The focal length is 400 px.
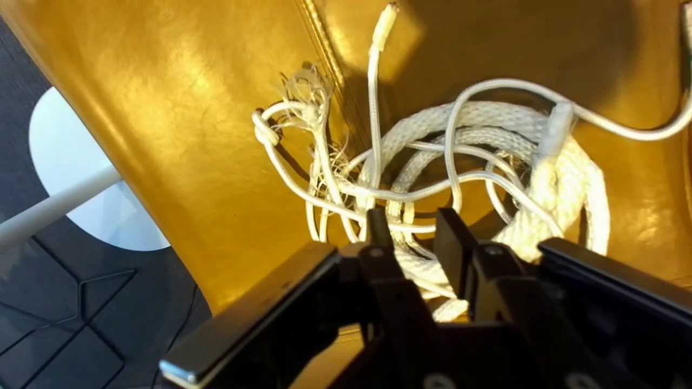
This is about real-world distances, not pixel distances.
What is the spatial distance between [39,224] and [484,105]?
113.0cm

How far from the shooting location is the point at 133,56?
0.31 meters

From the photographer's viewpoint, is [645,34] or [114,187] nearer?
[645,34]

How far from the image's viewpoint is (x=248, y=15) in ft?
0.95

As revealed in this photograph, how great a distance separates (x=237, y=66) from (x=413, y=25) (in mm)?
136

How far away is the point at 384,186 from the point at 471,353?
24.8 cm

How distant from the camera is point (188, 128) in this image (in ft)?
1.09

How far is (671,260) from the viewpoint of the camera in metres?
0.29

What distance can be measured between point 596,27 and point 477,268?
0.21 metres

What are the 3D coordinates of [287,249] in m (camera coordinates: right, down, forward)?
(-0.055, 0.052, 0.372)

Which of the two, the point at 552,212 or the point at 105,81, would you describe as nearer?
the point at 552,212

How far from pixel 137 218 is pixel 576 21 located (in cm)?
132.2

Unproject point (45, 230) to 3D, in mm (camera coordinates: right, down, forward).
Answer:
(-1082, 131, 1431)

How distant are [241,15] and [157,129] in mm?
122

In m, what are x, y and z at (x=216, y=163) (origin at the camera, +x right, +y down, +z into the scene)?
(-0.112, -0.027, 0.344)

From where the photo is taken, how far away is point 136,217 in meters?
1.28

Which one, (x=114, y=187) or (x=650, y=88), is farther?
(x=114, y=187)

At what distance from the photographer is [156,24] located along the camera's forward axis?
30.2 centimetres

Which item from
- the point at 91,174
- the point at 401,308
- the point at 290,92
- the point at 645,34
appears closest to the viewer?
the point at 401,308

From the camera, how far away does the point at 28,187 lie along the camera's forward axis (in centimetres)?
135.9

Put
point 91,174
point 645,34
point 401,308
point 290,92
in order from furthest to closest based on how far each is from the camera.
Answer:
1. point 91,174
2. point 290,92
3. point 645,34
4. point 401,308

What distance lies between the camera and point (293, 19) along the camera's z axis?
0.29 meters

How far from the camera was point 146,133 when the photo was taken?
0.34m
